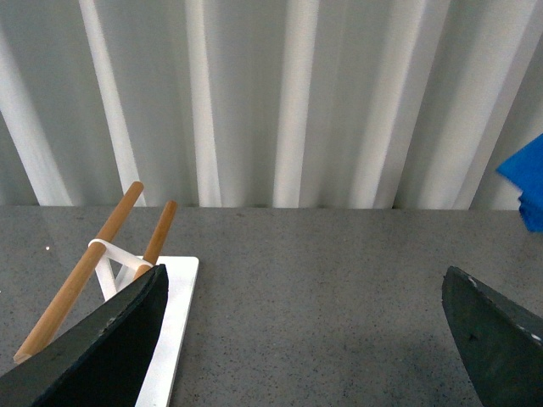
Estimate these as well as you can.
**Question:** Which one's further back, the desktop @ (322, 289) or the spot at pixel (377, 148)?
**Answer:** The spot at pixel (377, 148).

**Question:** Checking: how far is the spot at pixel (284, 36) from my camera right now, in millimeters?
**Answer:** Approximately 516 mm.

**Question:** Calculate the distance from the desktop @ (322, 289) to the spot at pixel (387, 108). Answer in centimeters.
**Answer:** Approximately 32.7 cm.

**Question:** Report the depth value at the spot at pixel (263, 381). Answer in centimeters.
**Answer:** Approximately 35.8 cm.

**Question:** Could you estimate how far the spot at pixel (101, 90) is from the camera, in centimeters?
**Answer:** Approximately 52.4 cm.

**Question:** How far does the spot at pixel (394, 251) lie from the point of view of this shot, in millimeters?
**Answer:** Approximately 562 mm.

